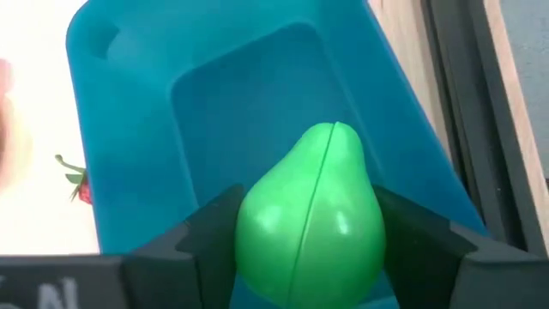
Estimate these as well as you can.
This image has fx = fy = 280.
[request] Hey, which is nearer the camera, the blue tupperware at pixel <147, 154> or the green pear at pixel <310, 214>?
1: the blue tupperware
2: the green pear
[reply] 2
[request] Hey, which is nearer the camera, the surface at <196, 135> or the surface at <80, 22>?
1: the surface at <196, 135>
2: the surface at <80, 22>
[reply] 2
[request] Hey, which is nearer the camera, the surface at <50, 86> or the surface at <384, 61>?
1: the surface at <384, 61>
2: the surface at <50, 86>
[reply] 1
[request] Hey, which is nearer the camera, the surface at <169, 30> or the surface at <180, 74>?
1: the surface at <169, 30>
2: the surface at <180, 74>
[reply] 1
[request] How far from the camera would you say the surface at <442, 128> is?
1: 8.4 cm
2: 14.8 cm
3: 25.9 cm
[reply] 2
